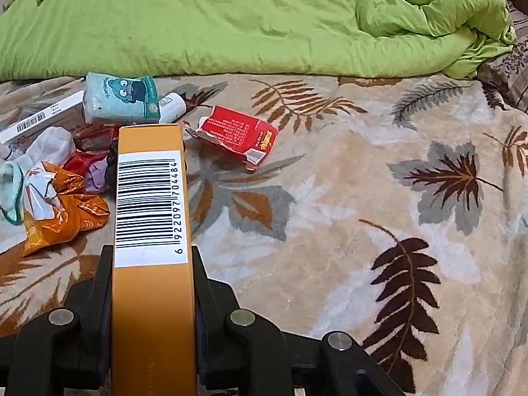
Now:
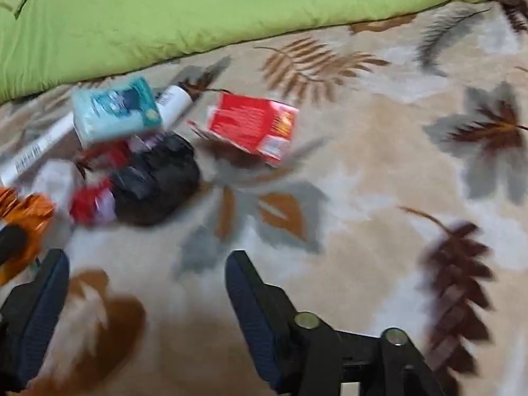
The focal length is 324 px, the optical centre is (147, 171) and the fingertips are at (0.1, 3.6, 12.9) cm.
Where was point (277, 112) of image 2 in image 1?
[261, 130]
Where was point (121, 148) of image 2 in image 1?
[119, 133]
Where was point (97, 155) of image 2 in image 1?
[93, 135]
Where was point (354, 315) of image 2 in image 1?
[311, 295]
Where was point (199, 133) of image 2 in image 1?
[192, 132]
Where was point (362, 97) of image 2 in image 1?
[338, 131]
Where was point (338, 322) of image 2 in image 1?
[296, 299]
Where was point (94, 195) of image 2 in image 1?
[90, 161]
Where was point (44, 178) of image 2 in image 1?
[42, 141]
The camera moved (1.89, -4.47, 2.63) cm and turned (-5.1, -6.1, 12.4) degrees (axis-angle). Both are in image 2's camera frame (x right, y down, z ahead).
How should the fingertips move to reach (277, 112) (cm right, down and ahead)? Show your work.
Match in image 1: (261, 130)
Lens distortion: small
With the camera's turn undone = (261, 130) rotated by (5.1, 6.1, -12.4) degrees = (288, 69)
Parallax in y = 69 − 112 = -43 px
Pixels from centre = 69 − 171 = -102 px
Depth = (focal length × move down − pixels from centre × move ahead) ÷ parallax = (324 × (-4.47) − (-102) × 2.63) ÷ (-43) = (-1448.28 − (-268.26)) ÷ (-43) = -1180.02 ÷ (-43) = 27.4 cm
Right of the camera ≈ 11.9 cm
Down from the camera ≈ -5.3 cm
Offset = (right, down, depth) − fingertips = (11.9, -5.3, 27.4) − (0.1, 3.6, 12.9) = (11.8, -8.9, 14.5) cm
Between the fingers? no
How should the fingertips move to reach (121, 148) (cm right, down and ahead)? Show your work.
Match in image 1: (119, 133)
Lens distortion: small
With the camera's turn undone = (119, 133) rotated by (5.1, 6.1, -12.4) degrees = (142, 107)
Parallax in y = 107 − 148 = -41 px
Pixels from centre = 107 − 171 = -64 px
Depth = (focal length × move down − pixels from centre × move ahead) ÷ parallax = (324 × (-4.47) − (-64) × 2.63) ÷ (-41) = (-1448.28 − (-168.32)) ÷ (-41) = -1279.96 ÷ (-41) = 31.2 cm
Right of the camera ≈ -2.4 cm
Down from the camera ≈ -2.1 cm
Offset = (right, down, depth) − fingertips = (-2.4, -2.1, 31.2) − (0.1, 3.6, 12.9) = (-2.5, -5.7, 18.3) cm
Between the fingers? no
